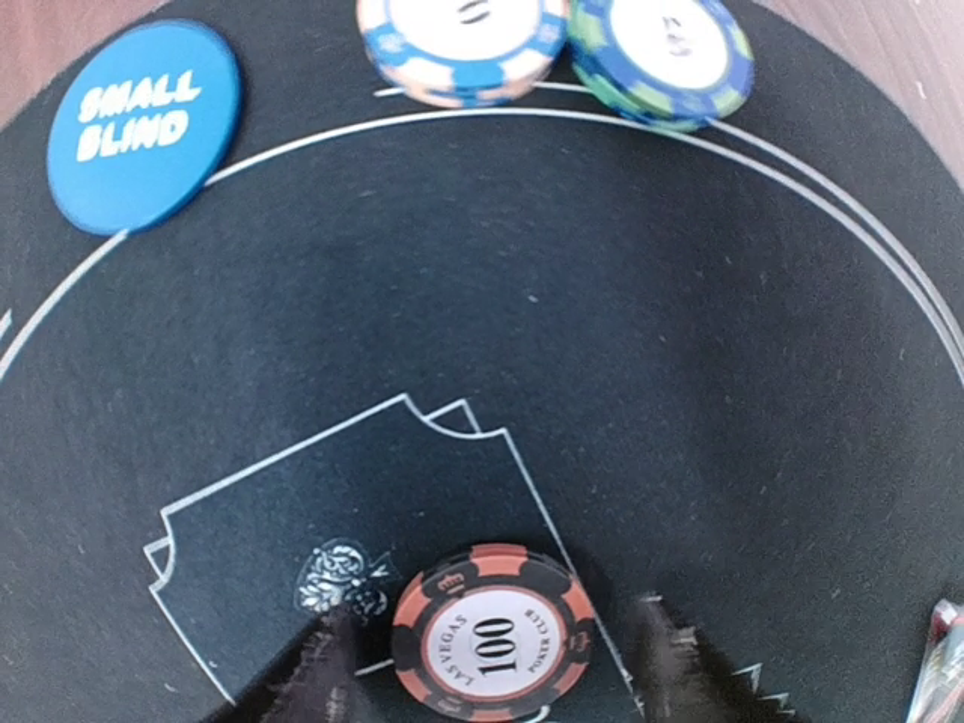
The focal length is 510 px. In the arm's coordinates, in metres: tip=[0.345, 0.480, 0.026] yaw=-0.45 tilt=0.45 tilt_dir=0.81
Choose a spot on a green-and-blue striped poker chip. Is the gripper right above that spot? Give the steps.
Green-and-blue striped poker chip: at (678, 56)
Where the gripper would land: (497, 631)
Gap right in the picture ≈ 0.037 m
Gap up in the picture ≈ 0.116 m
Picture right, in the arm's axes = (cos(yaw), sin(yaw)) = (cos(-0.45), sin(-0.45)) = (0.900, -0.435)
Picture up, in the arm's axes = (-sin(yaw), cos(yaw)) = (0.435, 0.900)
Move = gap right × picture right + gap up × picture up = 0.037 × (0.900, -0.435) + 0.116 × (0.435, 0.900) = (0.084, 0.088) m
New position = tip + move = (0.345, 0.480) + (0.084, 0.088) = (0.429, 0.568) m
Length of the move = √(0.084² + 0.088²) = 0.122 m
Lined up (within 0.02 m)? 0.122 ≥ 0.02, so no
